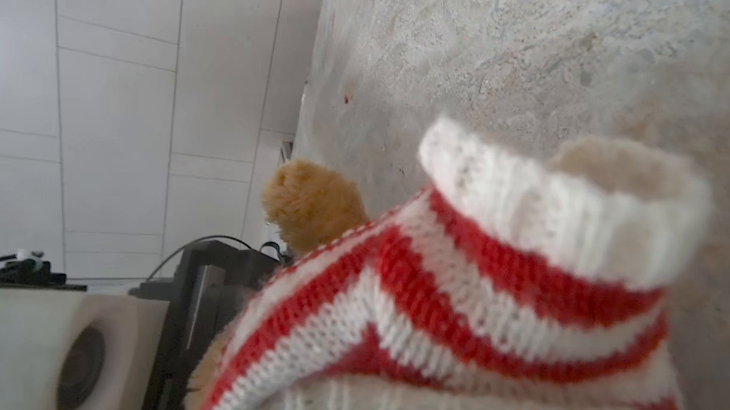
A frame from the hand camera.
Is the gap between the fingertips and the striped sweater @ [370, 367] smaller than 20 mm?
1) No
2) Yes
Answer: 1
